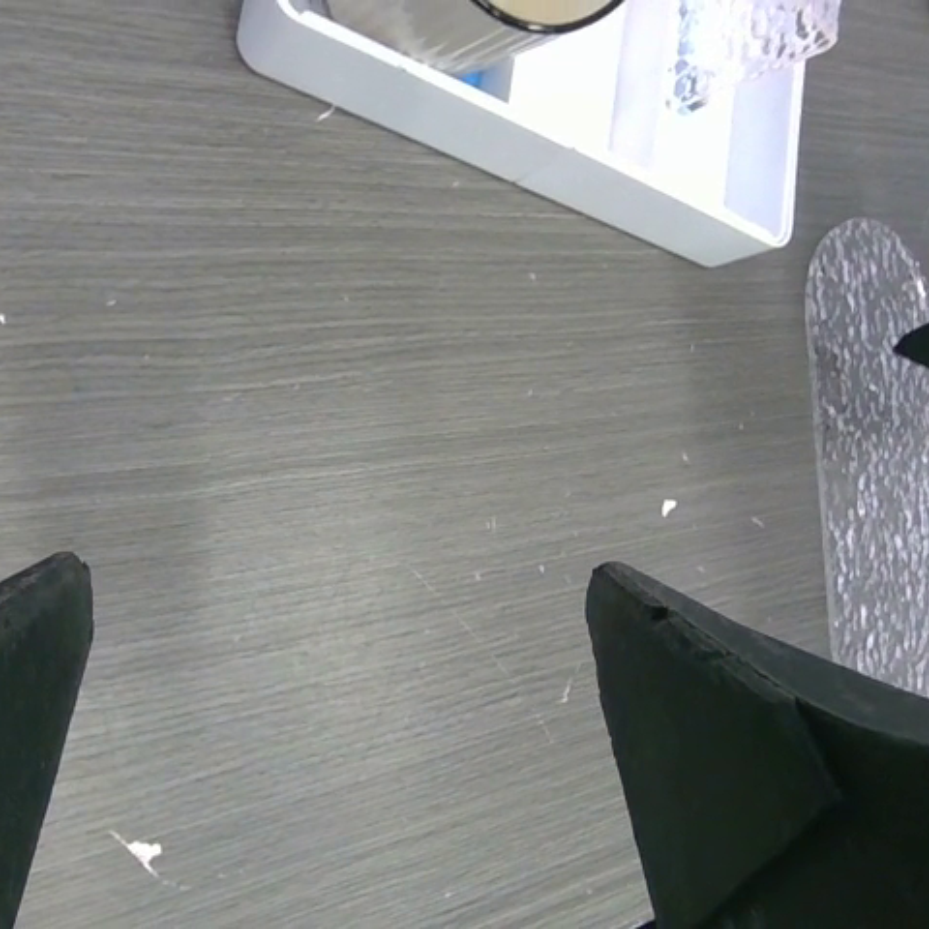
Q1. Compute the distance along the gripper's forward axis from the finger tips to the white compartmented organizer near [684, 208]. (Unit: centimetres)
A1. ~25 cm

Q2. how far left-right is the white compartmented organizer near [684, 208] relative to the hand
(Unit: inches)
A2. Right by 6 in

